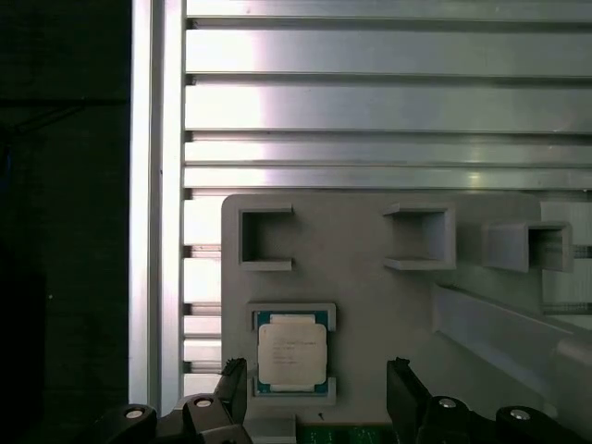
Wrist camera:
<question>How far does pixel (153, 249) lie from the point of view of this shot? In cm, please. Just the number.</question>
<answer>25.2</answer>
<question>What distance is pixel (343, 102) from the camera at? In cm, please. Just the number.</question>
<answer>25.4</answer>
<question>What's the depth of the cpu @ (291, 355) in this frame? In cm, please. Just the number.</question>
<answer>22.9</answer>
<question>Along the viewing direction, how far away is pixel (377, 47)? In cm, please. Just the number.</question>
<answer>25.4</answer>
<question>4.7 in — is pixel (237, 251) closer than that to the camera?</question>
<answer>Nope</answer>
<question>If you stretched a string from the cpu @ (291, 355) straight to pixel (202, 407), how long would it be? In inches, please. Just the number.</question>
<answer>5.1</answer>
